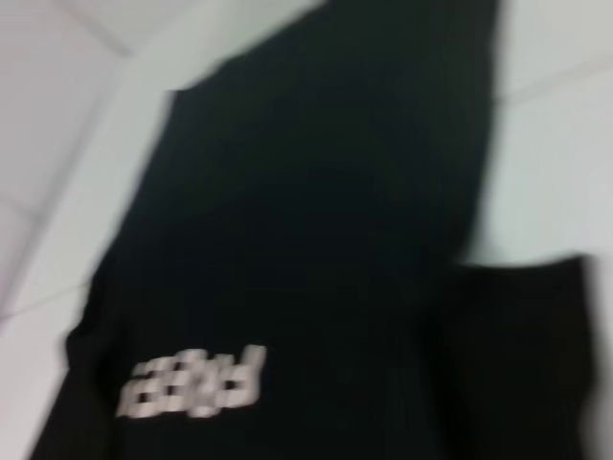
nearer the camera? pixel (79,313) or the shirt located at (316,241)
shirt located at (316,241)
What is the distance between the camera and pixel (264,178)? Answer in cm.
58.1
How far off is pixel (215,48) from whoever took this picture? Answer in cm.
88.4
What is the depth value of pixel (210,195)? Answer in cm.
64.2
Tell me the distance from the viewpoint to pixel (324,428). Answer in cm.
37.1
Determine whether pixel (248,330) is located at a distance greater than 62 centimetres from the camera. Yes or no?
No.
